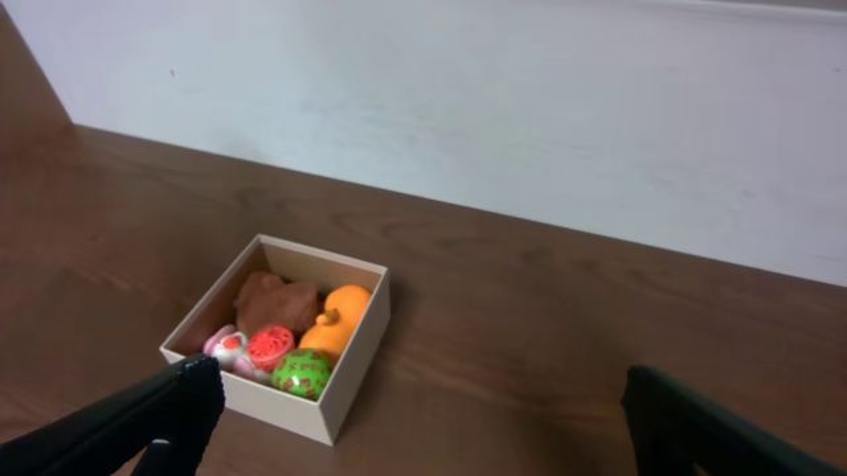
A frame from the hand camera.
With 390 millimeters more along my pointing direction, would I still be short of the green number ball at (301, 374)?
no
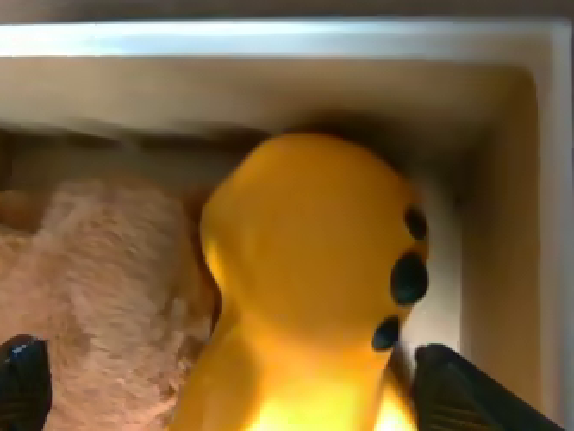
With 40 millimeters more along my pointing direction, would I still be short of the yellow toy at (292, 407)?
no
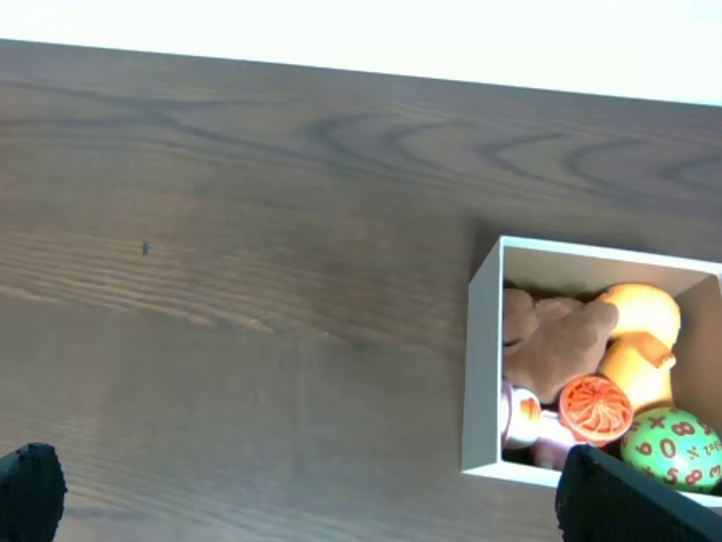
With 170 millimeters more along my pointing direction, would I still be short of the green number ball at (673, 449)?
yes
